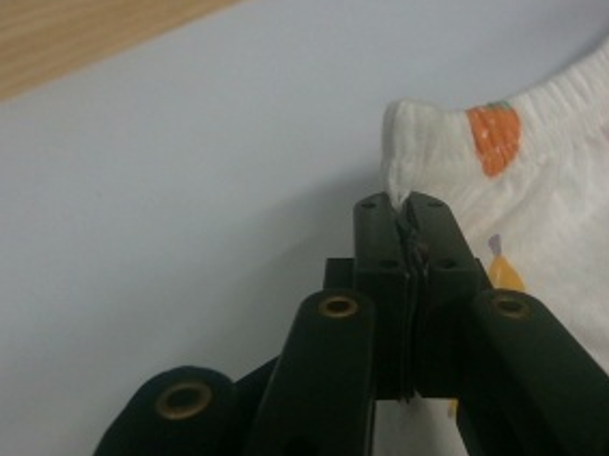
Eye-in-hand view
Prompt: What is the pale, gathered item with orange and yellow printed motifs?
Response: A piece of printed white fabric

Prompt: As seen in the photo, which lies farther from the camera: the point at x=595, y=69 or the white cloth at x=586, y=207?
Response: point at x=595, y=69

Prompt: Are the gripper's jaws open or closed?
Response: The gripper's jaws are closed together.

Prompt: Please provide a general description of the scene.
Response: A dark gripper with brass-coloured fittings holds the edge of a white fabric item printed with colourful motifs. The fabric is gathered along its edge and rests over a plain, pale surface. A strip of light wood-grain material is visible in the upper left corner.

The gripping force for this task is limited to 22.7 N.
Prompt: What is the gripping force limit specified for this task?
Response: 22.7 N

